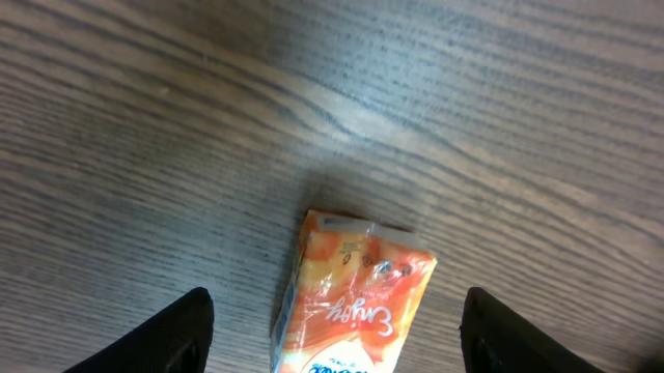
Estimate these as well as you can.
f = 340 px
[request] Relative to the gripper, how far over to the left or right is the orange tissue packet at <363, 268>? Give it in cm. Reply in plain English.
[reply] Measured left/right from the fingertips, the orange tissue packet at <363, 268> sits 1.3 cm right.
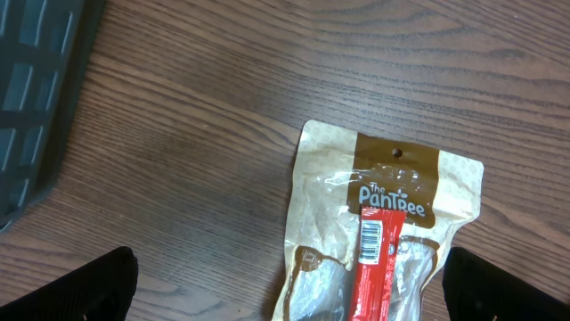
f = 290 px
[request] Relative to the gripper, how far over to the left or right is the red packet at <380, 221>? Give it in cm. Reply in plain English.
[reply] Measured left/right from the fingertips, the red packet at <380, 221> sits 7.1 cm right.
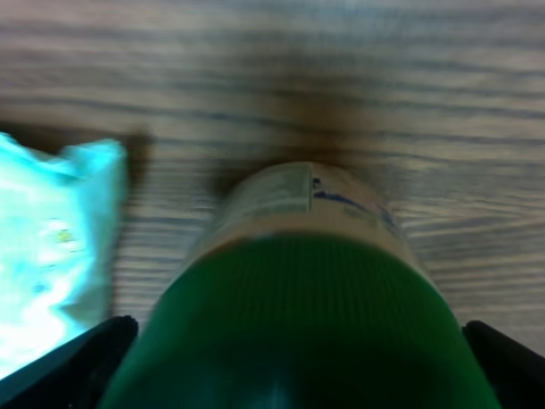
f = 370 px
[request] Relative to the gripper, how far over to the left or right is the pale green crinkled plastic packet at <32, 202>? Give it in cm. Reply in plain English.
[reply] Measured left/right from the fingertips, the pale green crinkled plastic packet at <32, 202> sits 7.3 cm left.
